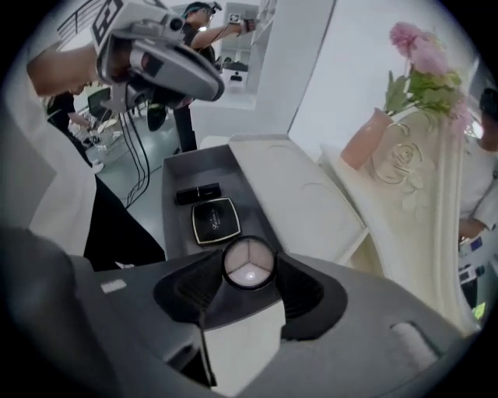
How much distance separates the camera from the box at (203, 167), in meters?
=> That's 0.222m.
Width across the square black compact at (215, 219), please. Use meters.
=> 0.066m wide.
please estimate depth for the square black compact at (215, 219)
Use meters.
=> Its depth is about 0.163m.
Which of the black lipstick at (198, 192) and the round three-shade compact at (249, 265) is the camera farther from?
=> Looks like the black lipstick.
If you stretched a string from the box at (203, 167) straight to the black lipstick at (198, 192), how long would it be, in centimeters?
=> Around 6.3cm.
